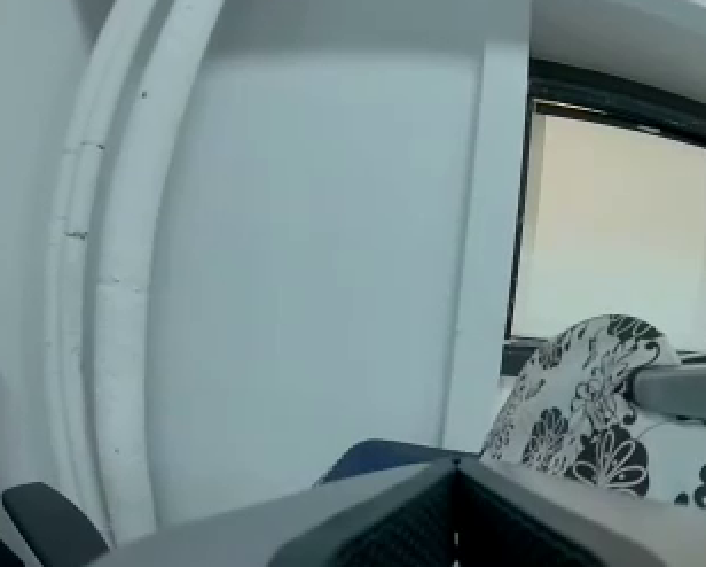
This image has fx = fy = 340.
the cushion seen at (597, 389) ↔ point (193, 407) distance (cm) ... 82.0
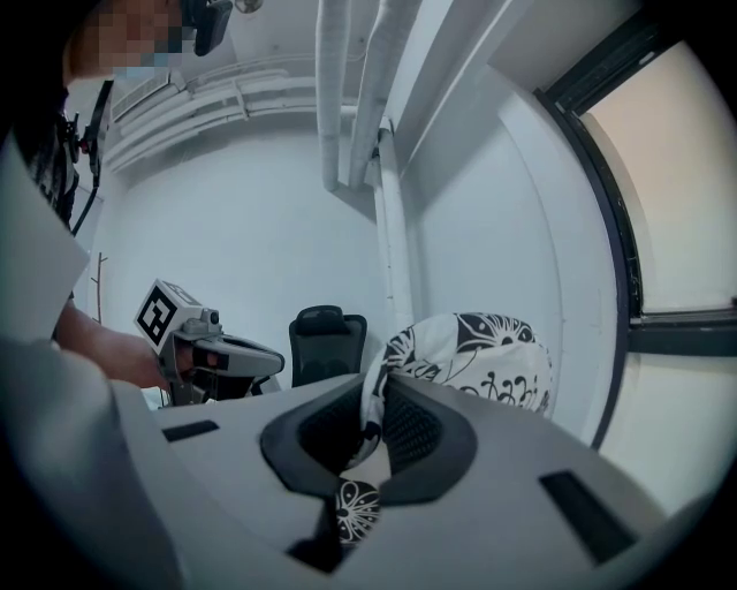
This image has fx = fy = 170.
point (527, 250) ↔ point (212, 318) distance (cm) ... 66.1
